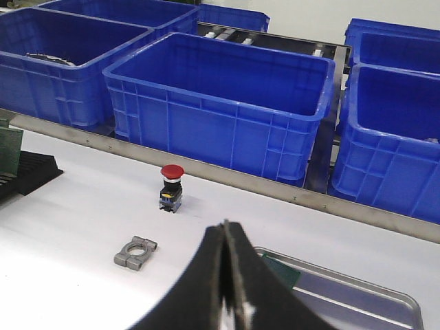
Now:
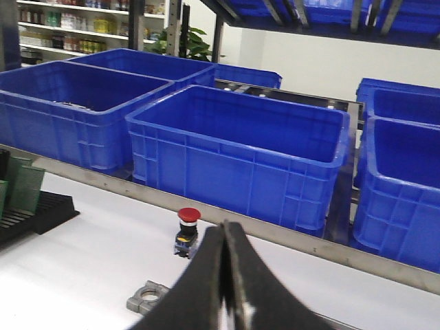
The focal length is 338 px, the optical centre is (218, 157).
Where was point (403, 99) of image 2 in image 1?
[390, 43]
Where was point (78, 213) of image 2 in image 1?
[62, 172]
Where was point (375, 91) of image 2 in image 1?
[363, 35]
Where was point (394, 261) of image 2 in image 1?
[369, 207]
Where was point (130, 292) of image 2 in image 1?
[117, 248]
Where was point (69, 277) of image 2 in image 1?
[57, 235]
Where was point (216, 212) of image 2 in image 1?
[200, 167]
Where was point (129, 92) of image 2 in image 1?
[106, 41]
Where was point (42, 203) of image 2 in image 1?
[24, 163]
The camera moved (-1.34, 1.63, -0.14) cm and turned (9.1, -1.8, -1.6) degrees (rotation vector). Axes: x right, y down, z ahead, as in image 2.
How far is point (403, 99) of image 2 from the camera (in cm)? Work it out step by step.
Match in image 1: (390, 43)
Lens distortion: small
With the camera's turn undone = (390, 43) rotated by (-9.1, 1.8, 1.6) degrees = (399, 104)
Parallax in y = 104 - 99 = 5 px, too small to triangulate
Depth ~ 103.6 cm
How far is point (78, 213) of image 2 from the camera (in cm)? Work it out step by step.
Match in image 1: (62, 172)
Lens distortion: small
With the camera's turn undone = (62, 172) rotated by (-9.1, 1.8, 1.6) degrees = (71, 222)
Parallax in y = 222 - 213 = 9 px, too small to triangulate
Depth ~ 65.7 cm
